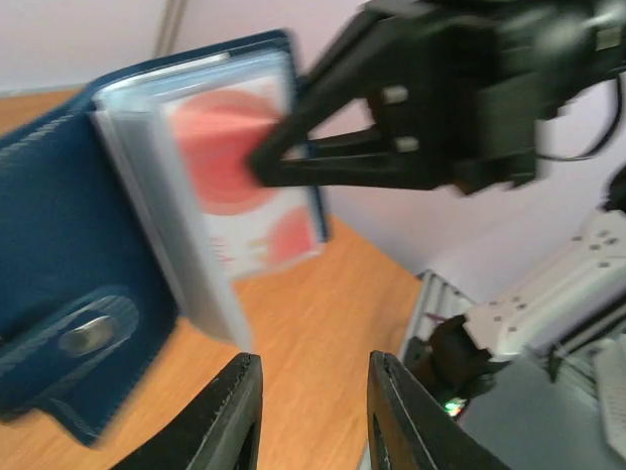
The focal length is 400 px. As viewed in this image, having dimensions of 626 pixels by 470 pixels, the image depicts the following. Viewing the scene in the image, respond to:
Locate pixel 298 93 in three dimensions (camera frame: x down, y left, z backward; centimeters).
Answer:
(-5.7, 0.6, -15.9)

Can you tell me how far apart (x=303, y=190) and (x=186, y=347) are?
0.33 meters

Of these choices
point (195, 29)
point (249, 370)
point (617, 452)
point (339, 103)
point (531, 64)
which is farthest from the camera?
point (195, 29)

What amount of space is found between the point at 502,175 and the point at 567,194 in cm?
62.3

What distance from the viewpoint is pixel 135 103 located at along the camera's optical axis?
14.0cm

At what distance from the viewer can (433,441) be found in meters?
0.06

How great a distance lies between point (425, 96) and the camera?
139 millimetres

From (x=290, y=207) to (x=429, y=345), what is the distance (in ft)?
1.28

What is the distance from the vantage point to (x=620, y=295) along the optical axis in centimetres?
67.5

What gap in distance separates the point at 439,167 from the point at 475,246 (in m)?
0.65

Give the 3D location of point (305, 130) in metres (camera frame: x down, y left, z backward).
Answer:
(-0.040, 0.003, -0.153)

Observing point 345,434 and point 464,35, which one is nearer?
point 464,35

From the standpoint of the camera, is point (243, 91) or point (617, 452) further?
point (617, 452)

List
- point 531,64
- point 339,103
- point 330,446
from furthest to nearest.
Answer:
point 330,446 → point 339,103 → point 531,64

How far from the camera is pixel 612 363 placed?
2.613ft

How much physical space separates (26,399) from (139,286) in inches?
1.98

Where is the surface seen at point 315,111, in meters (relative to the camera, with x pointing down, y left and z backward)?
(-0.046, -0.001, -0.148)

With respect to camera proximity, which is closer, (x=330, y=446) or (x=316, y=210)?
(x=316, y=210)

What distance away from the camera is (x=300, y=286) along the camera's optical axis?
0.60 m

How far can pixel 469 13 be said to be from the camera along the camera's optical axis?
0.13 meters

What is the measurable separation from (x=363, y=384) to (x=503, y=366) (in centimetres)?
17.6

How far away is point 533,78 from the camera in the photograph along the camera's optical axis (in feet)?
0.39

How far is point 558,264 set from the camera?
1.327 feet
